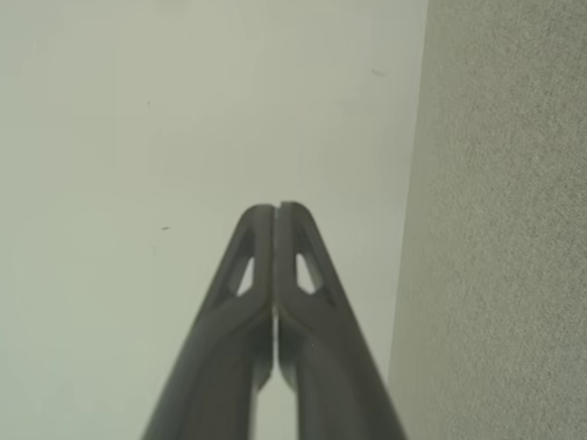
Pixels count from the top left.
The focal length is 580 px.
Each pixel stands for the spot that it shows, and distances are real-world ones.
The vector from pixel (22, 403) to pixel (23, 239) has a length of 26.7 cm.
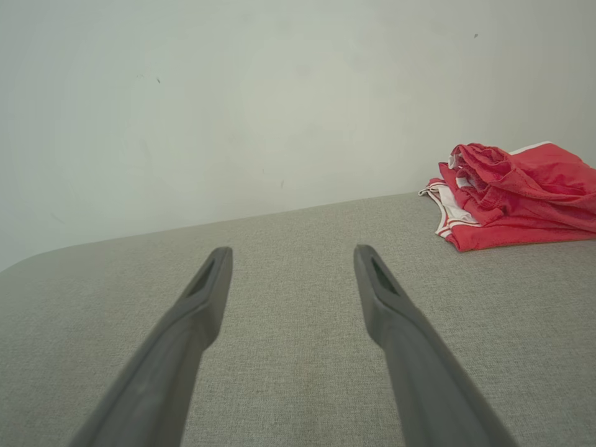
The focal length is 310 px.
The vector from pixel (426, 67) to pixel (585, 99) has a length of 29.6 cm.
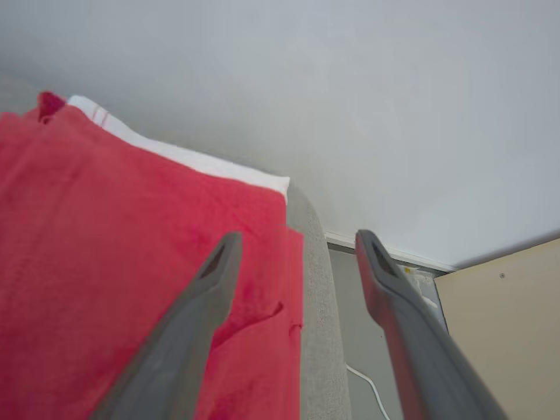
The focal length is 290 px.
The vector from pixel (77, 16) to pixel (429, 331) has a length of 38.4 cm.
